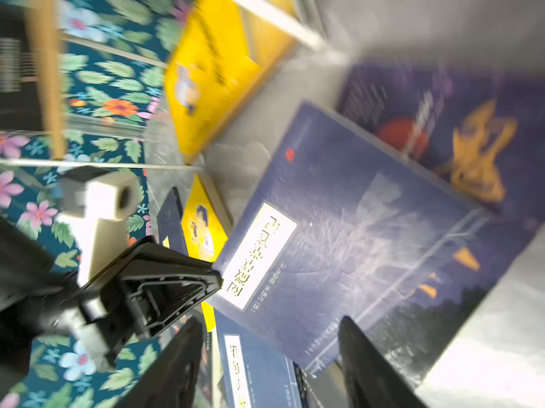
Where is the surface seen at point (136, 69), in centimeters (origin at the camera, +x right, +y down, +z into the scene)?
(-33.9, -31.6, 55.3)

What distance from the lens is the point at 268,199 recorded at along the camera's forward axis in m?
0.171

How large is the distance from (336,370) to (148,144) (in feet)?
2.440

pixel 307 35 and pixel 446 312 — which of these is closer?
pixel 446 312

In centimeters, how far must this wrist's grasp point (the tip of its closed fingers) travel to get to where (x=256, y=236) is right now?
9.1

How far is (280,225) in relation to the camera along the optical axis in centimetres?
17.5

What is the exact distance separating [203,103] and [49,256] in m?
0.233

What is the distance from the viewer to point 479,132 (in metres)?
0.122

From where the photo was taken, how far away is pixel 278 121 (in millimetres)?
272

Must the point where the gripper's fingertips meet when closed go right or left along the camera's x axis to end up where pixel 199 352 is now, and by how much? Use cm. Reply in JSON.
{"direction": "left", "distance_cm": 2.5}

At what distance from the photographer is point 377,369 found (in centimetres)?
7.1

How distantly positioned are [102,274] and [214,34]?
0.274 metres

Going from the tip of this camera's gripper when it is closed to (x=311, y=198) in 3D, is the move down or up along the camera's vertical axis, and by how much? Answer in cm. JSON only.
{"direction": "up", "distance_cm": 5.1}

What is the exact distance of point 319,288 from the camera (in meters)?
0.181

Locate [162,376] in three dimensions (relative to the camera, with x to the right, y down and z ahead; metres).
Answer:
(-0.032, 0.046, 0.067)

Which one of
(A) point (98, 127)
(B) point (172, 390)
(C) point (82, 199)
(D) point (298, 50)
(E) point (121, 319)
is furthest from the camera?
(A) point (98, 127)

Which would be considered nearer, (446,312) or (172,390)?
(172,390)

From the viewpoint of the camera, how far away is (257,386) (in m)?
0.282

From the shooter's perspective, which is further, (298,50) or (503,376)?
(298,50)

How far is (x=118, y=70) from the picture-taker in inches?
21.64

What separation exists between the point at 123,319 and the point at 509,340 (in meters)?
0.274

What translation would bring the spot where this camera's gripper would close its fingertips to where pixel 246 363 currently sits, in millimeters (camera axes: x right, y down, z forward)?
(-29, 139, 198)

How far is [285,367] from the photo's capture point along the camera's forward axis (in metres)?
0.251

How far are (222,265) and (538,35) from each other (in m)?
0.240

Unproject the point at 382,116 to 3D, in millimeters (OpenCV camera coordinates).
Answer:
(79, -60, 166)

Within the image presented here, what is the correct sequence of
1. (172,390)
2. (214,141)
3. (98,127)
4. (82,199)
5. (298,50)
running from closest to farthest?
(172,390)
(82,199)
(298,50)
(214,141)
(98,127)

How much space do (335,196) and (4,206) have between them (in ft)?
2.742
